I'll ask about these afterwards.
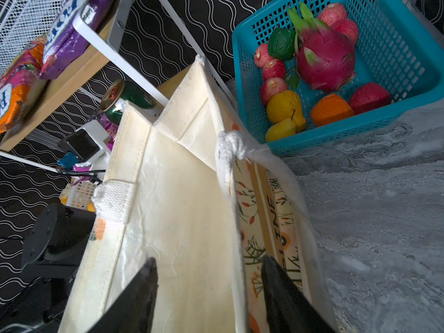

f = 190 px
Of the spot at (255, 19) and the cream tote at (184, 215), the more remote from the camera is the spot at (255, 19).
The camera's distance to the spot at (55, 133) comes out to 30.1 inches.
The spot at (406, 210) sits 11.2 inches from the camera.
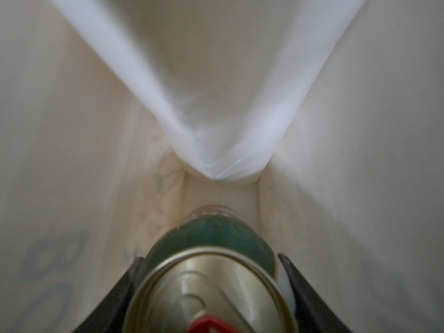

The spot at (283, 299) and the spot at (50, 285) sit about 7.7 inches from each other.
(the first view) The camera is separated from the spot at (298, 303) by 2.6 inches.
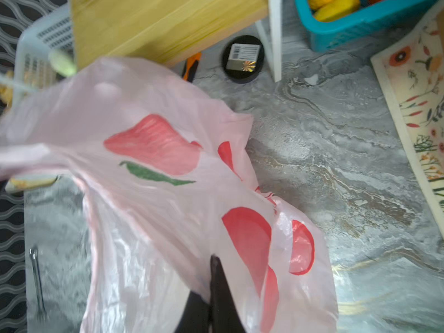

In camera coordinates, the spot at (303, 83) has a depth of 13.3 inches.
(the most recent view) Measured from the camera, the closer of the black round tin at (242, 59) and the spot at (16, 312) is the black round tin at (242, 59).
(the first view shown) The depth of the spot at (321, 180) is 13.7 inches.
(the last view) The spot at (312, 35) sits 11.0 inches from the camera.
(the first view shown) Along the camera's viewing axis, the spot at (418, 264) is 10.3 inches out.
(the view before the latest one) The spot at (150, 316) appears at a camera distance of 2.5 inches.
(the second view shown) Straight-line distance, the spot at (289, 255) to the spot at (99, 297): 7.0 inches.
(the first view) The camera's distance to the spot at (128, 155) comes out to 7.7 inches.
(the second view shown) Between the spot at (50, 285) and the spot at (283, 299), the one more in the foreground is the spot at (283, 299).
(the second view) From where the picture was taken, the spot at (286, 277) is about 3.2 inches away.
